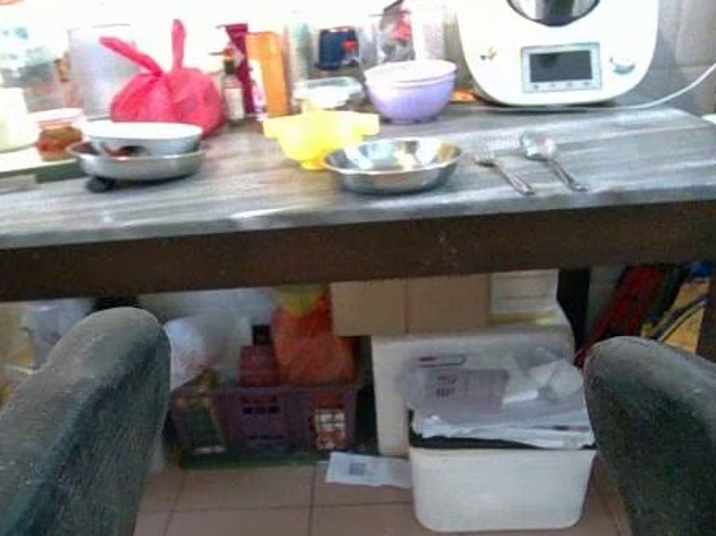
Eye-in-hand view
| which nearer the spot at pixel (326, 535) vs the spot at pixel (11, 219) | The spot at pixel (11, 219) |
| the spot at pixel (331, 218) depth (from camera) | 0.650 m |
| distance the spot at pixel (499, 170) to the spot at pixel (561, 528) | 0.735 m |
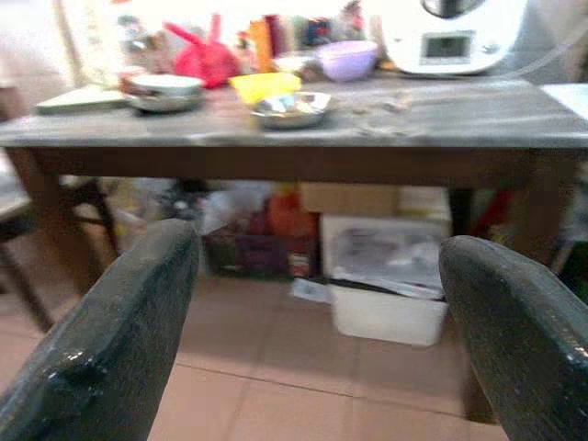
| which nearer the spot at pixel (564, 141) vs the spot at pixel (542, 100) | The spot at pixel (564, 141) |
| the spot at pixel (166, 16) depth (from camera) | 1.129 m |
| distance the spot at pixel (538, 97) to the spot at pixel (564, 141) | 0.206 m |
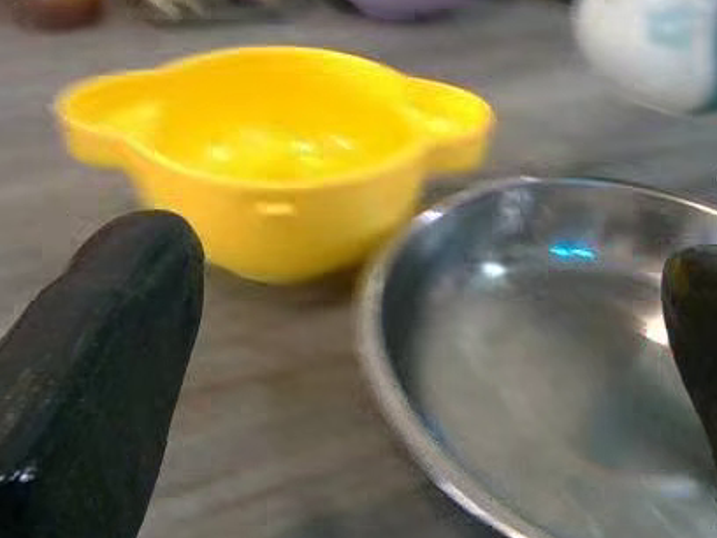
| which nearer the spot at pixel (391, 213) vs the spot at pixel (90, 377) | The spot at pixel (90, 377) |
| the spot at pixel (120, 398) depth (from camera) | 0.073 m |
| distance the spot at pixel (391, 213) to the spot at pixel (148, 282) | 0.146 m |
